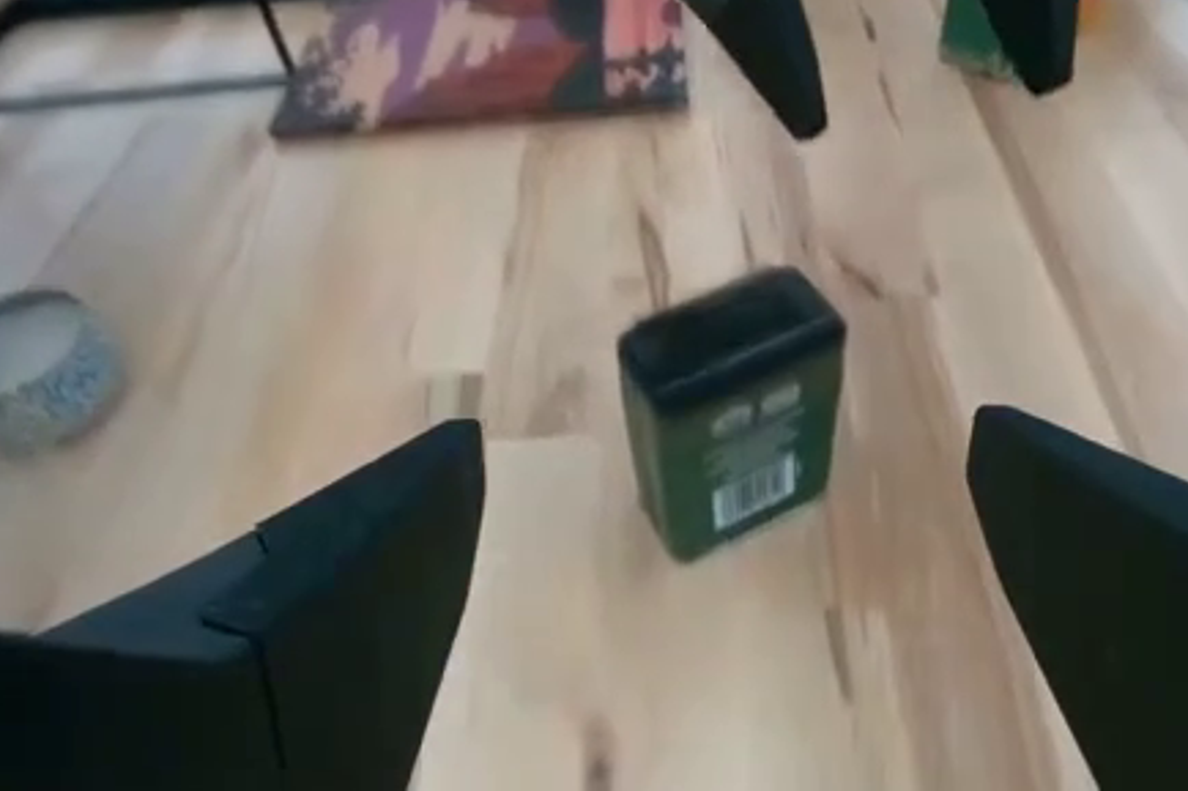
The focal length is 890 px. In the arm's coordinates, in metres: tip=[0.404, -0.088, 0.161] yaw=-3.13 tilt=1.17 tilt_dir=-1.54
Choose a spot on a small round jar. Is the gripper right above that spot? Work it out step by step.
Small round jar: at (23, 365)
Where the gripper would land: below the image
Error right in the image ≈ -0.241 m
Error up in the image ≈ 0.150 m
Image right, in the arm's axes = (cos(yaw), sin(yaw)) = (cos(-3.13), sin(-3.13)) = (-1.000, -0.012)
Image up, in the arm's axes = (-sin(yaw), cos(yaw)) = (0.012, -1.000)
Move = error right * image right + error up * image up = -0.241 * (-1.000, -0.012) + 0.150 * (0.012, -1.000) = (0.243, -0.147) m
New position = tip + move = (0.404, -0.088) + (0.243, -0.147) = (0.647, -0.235) m
Distance to move = sqrt(0.243^2 + (-0.147)^2) = 0.284 m
Lined up (within 0.02 m)? 0.284 >= 0.02, so no
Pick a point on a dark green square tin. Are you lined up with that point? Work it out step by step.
Dark green square tin: at (729, 414)
Where the gripper would land: below the image
Error right in the image ≈ 0.006 m
Error up in the image ≈ 0.084 m
Image right, in the arm's axes = (cos(yaw), sin(yaw)) = (cos(-3.13), sin(-3.13)) = (-1.000, -0.012)
Image up, in the arm's axes = (-sin(yaw), cos(yaw)) = (0.012, -1.000)
Move = error right * image right + error up * image up = 0.006 * (-1.000, -0.012) + 0.084 * (0.012, -1.000) = (-0.005, -0.084) m
New position = tip + move = (0.404, -0.088) + (-0.005, -0.084) = (0.399, -0.172) m
Distance to move = sqrt((-0.005)^2 + (-0.084)^2) = 0.084 m
Lined up (within 0.02 m)? 0.084 >= 0.02, so no
